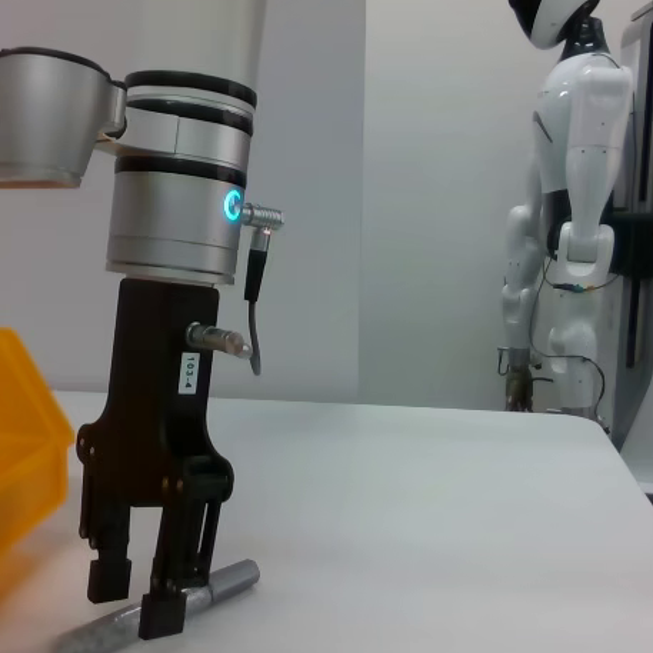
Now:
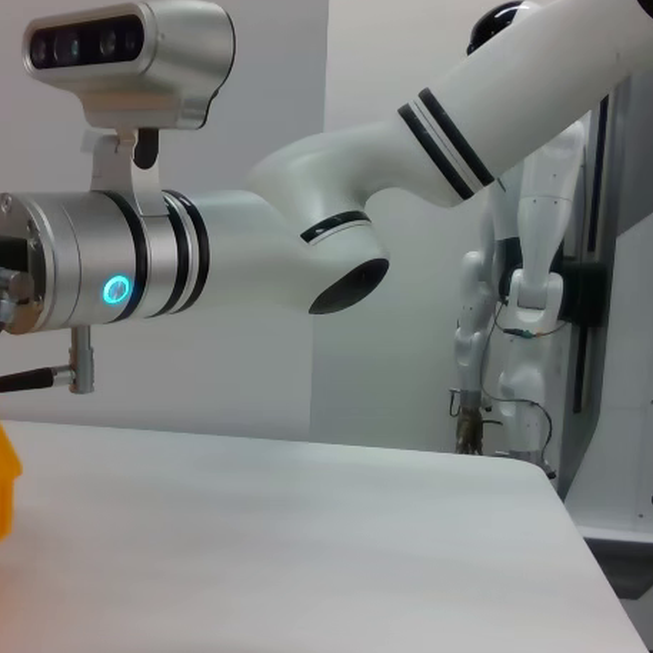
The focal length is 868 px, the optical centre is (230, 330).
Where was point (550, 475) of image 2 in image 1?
[606, 431]
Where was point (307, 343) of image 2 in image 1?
[354, 304]
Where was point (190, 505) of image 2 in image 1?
[242, 469]
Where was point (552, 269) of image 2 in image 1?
[602, 221]
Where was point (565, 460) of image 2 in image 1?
[618, 416]
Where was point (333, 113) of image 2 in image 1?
[371, 70]
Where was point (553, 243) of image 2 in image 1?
[603, 194]
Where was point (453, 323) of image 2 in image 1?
[500, 280]
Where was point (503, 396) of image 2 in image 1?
[554, 352]
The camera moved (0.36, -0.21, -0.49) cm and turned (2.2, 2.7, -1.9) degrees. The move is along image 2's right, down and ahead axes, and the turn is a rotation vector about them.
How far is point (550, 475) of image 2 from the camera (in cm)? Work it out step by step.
In image 1: (606, 431)
Lens distortion: small
With the camera's turn undone = (606, 431) rotated by (-2.2, -2.7, 1.9) degrees = (556, 474)
Shift in x = 556 − 550 = 6 px, too small to triangulate
Depth ≈ 187.1 cm
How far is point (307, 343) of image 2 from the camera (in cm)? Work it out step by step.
In image 1: (354, 304)
Lens distortion: small
With the camera's turn undone = (354, 304) rotated by (-2.2, -2.7, 1.9) degrees = (313, 341)
Shift in x = 313 − 307 = 6 px, too small to triangulate
Depth ≈ 77.3 cm
